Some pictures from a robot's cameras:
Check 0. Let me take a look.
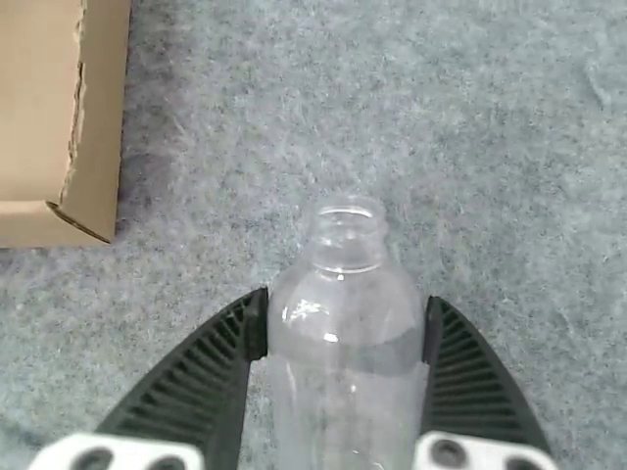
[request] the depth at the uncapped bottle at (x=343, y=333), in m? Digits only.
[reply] 0.138
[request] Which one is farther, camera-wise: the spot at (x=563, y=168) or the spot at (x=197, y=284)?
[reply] spot at (x=563, y=168)
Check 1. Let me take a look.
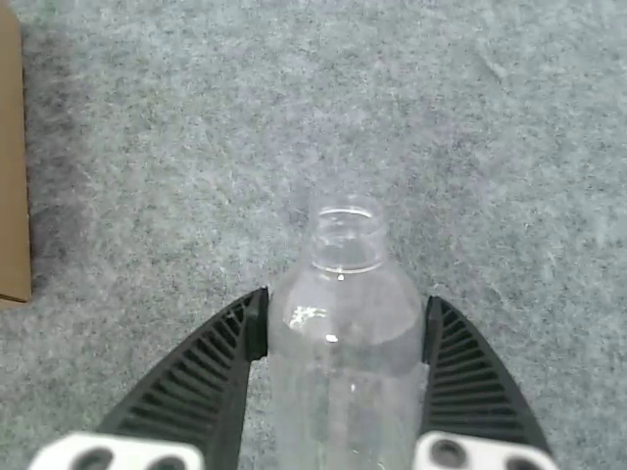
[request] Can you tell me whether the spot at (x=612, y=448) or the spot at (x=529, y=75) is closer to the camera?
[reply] spot at (x=612, y=448)
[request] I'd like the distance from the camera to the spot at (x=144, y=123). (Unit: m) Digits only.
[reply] 0.224
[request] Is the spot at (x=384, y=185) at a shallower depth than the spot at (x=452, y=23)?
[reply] Yep
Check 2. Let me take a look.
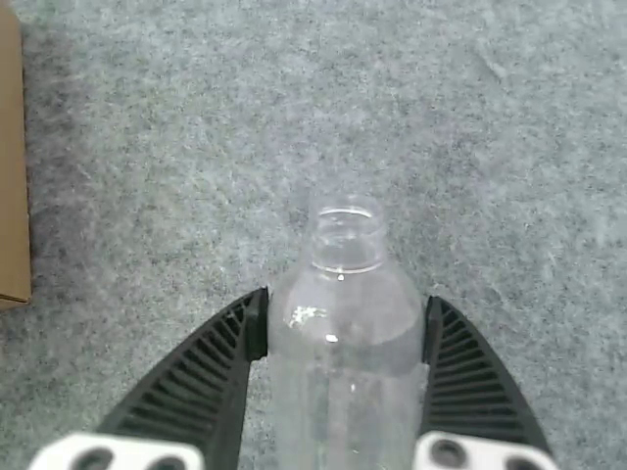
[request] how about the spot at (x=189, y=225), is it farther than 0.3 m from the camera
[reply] Nope
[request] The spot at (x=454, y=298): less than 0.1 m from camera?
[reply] Nope
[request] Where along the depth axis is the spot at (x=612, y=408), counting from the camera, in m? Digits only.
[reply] 0.184
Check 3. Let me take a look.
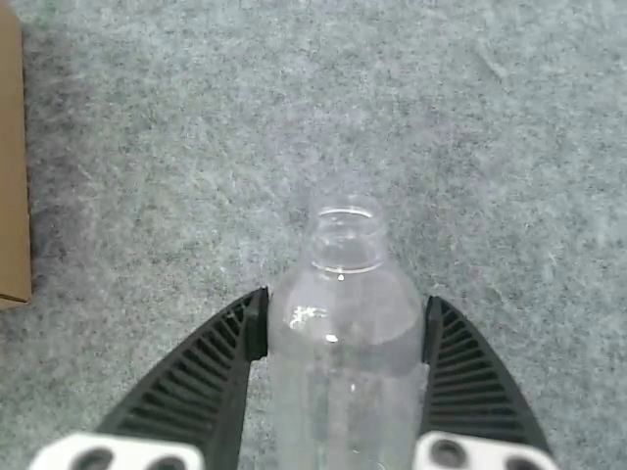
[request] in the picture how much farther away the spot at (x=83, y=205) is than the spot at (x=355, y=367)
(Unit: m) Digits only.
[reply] 0.080
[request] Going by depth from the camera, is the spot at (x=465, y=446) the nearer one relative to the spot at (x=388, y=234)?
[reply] Yep
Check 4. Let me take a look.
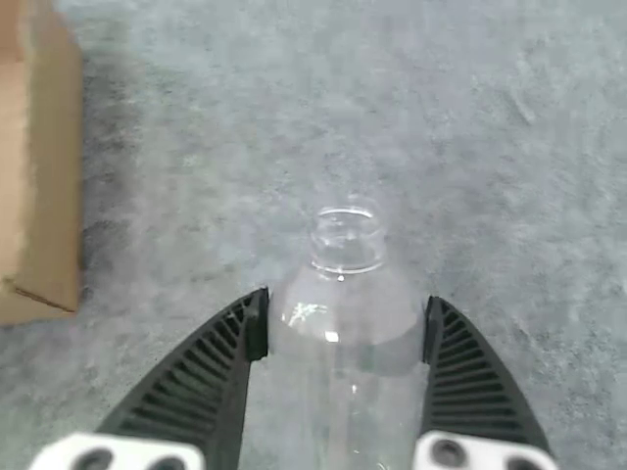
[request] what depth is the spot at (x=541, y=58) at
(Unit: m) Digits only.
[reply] 0.273
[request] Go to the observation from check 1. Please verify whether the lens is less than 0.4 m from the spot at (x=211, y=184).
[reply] Yep
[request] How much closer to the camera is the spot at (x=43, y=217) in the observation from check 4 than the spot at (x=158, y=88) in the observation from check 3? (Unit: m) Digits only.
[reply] 0.058
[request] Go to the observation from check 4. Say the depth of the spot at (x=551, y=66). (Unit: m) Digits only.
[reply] 0.270
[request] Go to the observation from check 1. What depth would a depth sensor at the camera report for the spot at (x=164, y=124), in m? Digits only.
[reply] 0.224
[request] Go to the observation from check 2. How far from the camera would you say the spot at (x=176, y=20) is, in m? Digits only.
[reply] 0.249
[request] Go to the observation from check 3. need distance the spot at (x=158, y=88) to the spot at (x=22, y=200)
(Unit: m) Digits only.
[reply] 0.085
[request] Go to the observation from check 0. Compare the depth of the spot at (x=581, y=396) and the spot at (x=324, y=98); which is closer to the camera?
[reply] spot at (x=581, y=396)
